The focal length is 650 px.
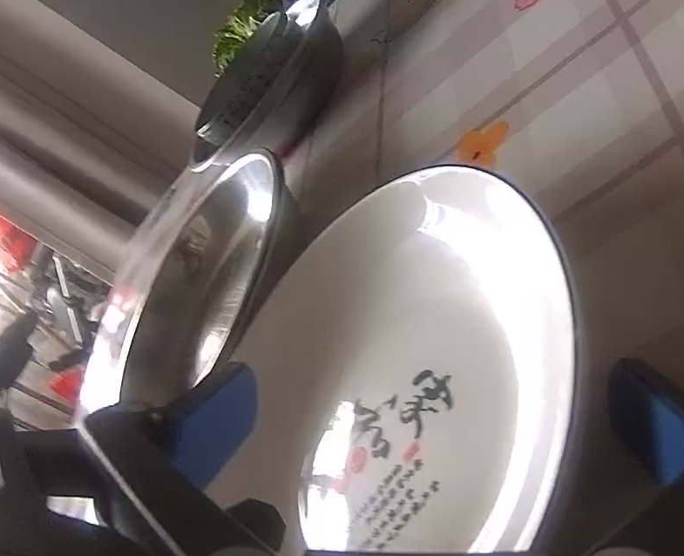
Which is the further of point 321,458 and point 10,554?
point 321,458

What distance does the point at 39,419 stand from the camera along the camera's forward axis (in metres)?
2.512

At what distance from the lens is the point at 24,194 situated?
1722 mm

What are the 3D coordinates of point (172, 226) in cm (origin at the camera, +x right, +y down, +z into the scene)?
(-17.9, -5.2, 66.6)

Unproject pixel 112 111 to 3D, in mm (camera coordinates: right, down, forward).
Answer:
(-737, -506, 1932)

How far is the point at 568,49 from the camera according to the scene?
240 mm

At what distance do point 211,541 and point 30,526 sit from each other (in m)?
0.020

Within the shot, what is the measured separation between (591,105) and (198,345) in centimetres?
29.5

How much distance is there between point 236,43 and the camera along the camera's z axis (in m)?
0.819

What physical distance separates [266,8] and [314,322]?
62.0 centimetres

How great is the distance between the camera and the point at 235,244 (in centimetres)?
42.3

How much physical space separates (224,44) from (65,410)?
2149mm

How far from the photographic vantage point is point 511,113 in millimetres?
253

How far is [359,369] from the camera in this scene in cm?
23.4

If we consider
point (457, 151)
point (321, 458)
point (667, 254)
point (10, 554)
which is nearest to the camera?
point (10, 554)

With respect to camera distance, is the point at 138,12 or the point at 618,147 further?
the point at 138,12

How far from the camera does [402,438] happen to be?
202 mm

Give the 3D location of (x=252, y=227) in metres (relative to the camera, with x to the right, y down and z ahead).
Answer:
(-0.057, -0.032, 0.408)

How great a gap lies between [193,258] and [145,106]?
1648mm

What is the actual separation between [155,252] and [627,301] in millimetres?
580

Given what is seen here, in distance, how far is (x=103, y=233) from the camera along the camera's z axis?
1.822 m

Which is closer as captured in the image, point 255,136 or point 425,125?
point 425,125

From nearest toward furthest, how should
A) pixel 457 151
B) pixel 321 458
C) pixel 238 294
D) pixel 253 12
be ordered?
1. pixel 321 458
2. pixel 457 151
3. pixel 238 294
4. pixel 253 12
